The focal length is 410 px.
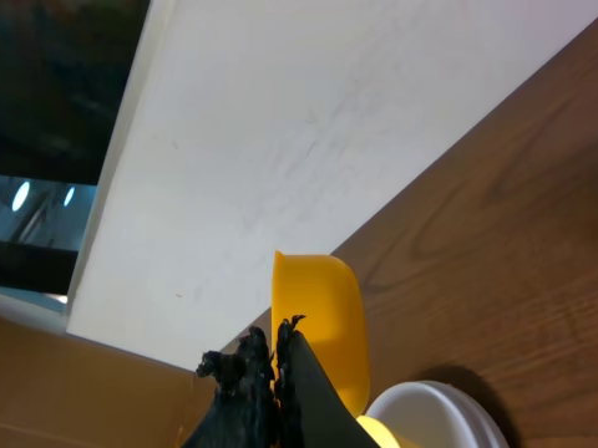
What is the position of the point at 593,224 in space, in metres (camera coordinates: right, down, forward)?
(0.217, 0.000, 0.317)

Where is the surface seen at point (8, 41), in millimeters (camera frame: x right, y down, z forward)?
(-484, -305, 624)

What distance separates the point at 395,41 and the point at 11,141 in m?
0.754

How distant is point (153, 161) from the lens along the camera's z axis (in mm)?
543

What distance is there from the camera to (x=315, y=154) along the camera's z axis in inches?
20.43

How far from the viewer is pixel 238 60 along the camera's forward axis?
17.09 inches

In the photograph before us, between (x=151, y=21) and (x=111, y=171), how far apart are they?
9.34 inches

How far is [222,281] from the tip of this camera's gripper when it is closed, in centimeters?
66.5

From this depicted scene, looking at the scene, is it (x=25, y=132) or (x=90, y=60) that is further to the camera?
(x=25, y=132)

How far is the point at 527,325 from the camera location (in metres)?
0.329

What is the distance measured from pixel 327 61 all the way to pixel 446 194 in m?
0.200

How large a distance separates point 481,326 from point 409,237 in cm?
15.8

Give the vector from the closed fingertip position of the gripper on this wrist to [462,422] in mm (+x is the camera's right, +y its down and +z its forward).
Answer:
(125, 107, 204)

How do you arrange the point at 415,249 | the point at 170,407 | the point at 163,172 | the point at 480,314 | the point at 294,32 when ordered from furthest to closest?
1. the point at 170,407
2. the point at 163,172
3. the point at 415,249
4. the point at 294,32
5. the point at 480,314

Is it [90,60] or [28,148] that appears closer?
[90,60]

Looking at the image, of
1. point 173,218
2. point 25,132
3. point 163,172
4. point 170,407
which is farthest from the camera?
point 170,407

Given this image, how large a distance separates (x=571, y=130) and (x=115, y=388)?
39.85 inches

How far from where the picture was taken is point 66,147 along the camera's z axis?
0.762 m

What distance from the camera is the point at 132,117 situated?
49.7 cm

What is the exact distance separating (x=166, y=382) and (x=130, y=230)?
1.786 feet

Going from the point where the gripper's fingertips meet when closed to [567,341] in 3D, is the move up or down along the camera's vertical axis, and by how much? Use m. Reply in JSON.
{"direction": "down", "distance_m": 0.048}

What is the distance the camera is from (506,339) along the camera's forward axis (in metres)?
0.340

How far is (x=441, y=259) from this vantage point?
1.443 feet

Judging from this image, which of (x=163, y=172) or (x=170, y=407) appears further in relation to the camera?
(x=170, y=407)

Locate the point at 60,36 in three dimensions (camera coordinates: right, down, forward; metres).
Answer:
(-0.386, -0.304, 0.616)

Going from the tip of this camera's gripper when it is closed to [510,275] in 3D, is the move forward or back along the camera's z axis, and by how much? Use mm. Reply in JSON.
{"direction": "forward", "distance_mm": 265}

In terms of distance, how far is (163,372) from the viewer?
102.9cm
